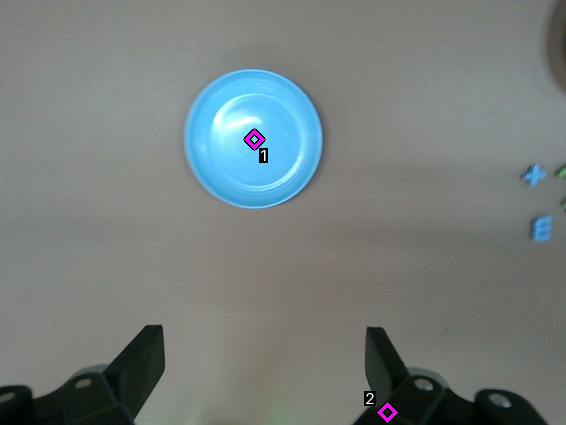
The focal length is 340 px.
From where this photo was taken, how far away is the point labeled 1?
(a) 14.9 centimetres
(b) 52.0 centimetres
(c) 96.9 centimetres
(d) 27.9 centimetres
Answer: b
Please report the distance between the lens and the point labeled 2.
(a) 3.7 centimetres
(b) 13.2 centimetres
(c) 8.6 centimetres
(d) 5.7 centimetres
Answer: c
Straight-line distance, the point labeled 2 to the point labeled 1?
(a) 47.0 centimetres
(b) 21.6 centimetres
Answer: a
